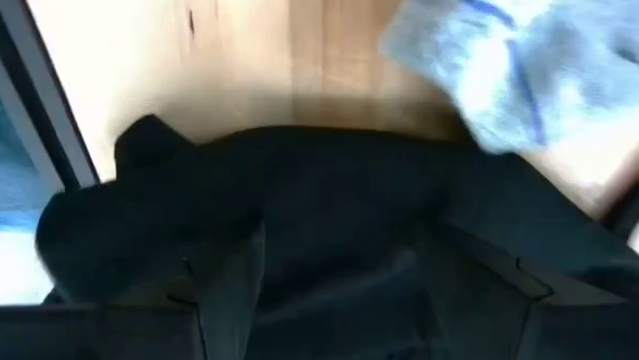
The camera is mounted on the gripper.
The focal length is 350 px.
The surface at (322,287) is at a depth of 11.8 centimetres.
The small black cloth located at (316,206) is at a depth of 11.0 centimetres.
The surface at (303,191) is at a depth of 10.8 centimetres.
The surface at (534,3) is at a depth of 8.2 centimetres.
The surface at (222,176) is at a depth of 10.5 centimetres.
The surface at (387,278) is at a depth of 11.9 centimetres.
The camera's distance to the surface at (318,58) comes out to 9.6 centimetres.
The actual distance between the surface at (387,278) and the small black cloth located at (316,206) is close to 3.5 centimetres.
